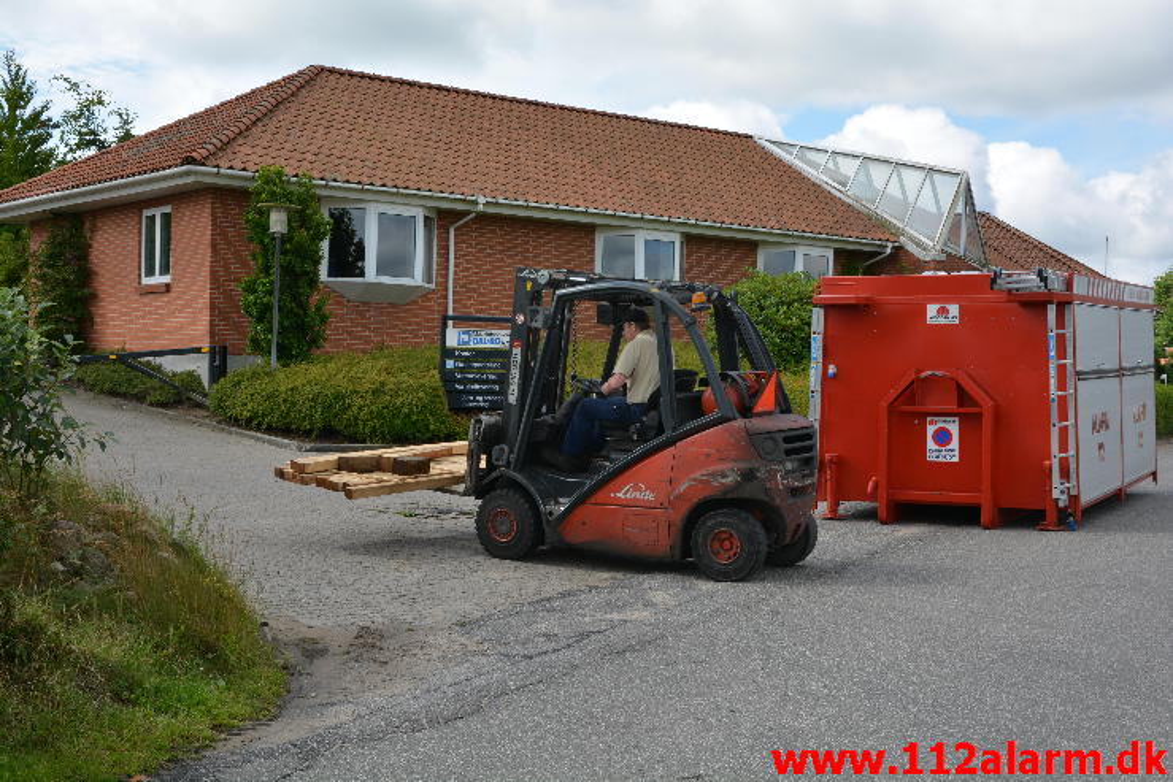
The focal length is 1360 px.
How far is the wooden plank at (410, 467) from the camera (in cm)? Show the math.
Edges: (391, 466), (430, 466)
True size ≈ 31.2 cm
Apparent size = 430 - 391 = 39 px
Depth = focal length × true size / apparent size = 1360 × 31.2 / 39 = 1088.0 cm
